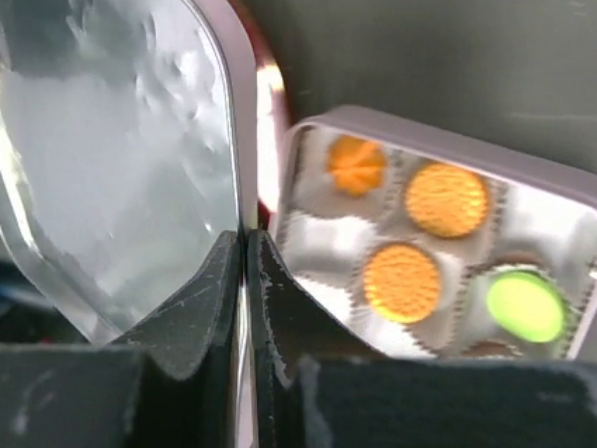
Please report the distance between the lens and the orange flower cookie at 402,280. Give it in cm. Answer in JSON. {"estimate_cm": 34.5}
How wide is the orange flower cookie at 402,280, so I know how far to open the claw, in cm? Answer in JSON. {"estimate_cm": 4.8}
